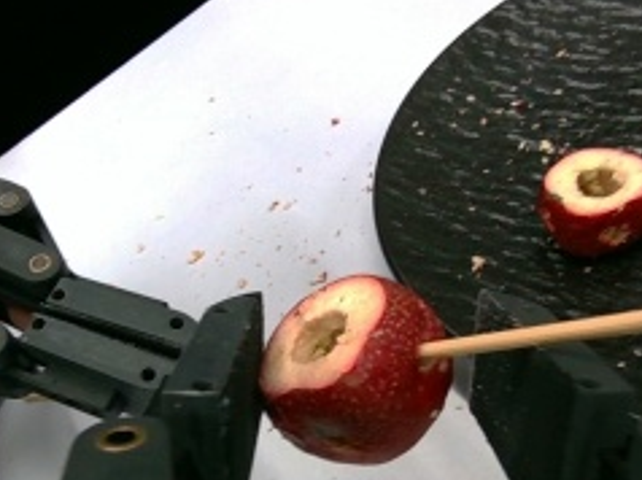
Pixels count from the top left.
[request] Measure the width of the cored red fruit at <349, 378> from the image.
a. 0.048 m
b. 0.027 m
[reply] b
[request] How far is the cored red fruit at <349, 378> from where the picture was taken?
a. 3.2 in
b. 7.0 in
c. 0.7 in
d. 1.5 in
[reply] a
